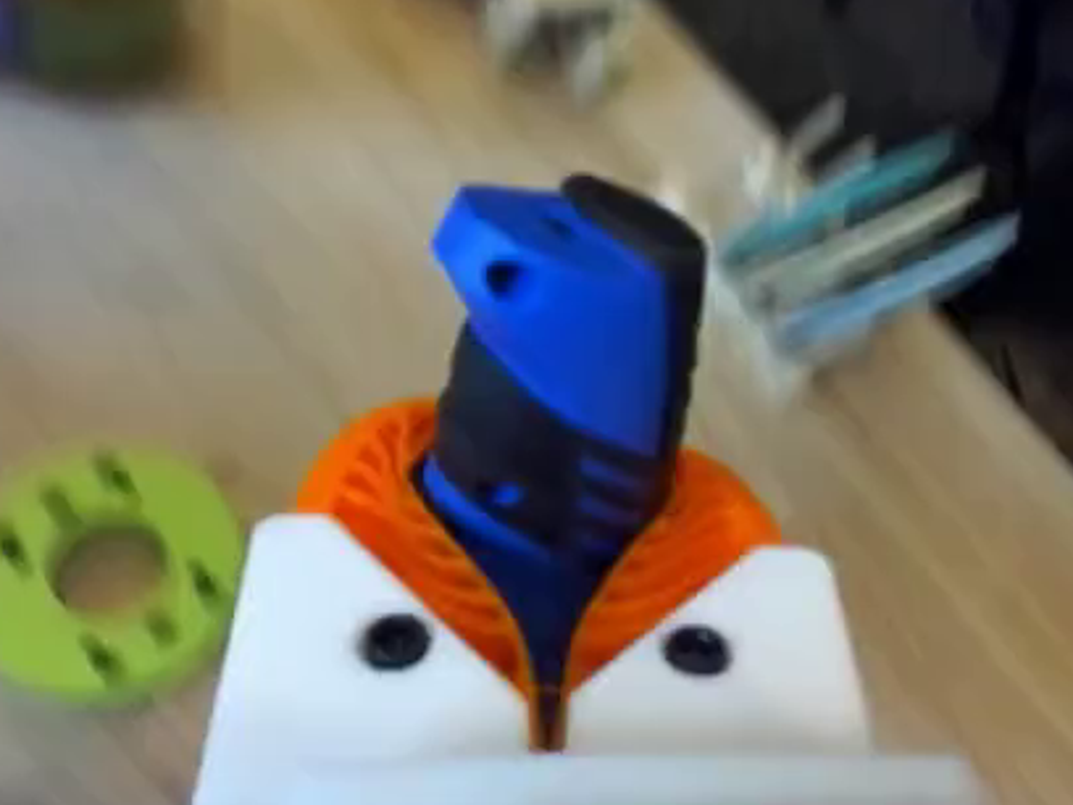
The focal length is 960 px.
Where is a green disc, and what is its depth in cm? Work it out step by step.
Location: (90, 656)
Edges: (101, 451), (101, 703)
Size in the image = 703 - 451 = 252 px
Real size ≈ 8.5 cm
Depth = focal length × real size / size in the image = 960 × 8.5 / 252 = 32.4 cm
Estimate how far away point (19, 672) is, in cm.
30.3
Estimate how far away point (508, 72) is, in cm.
50.0
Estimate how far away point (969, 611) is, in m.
0.49
